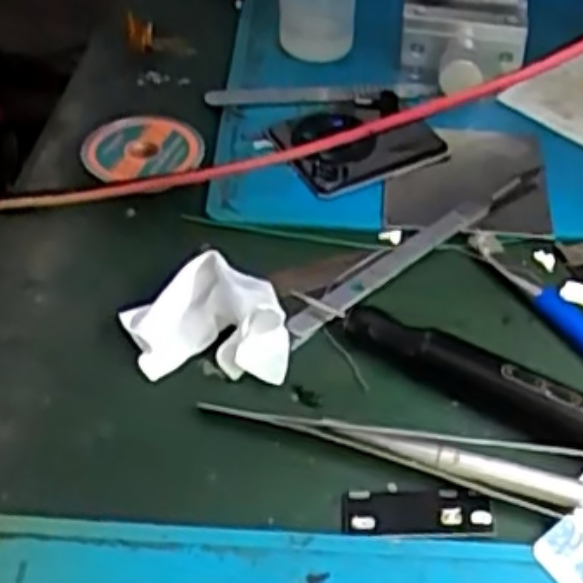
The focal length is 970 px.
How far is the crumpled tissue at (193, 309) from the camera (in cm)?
32.4
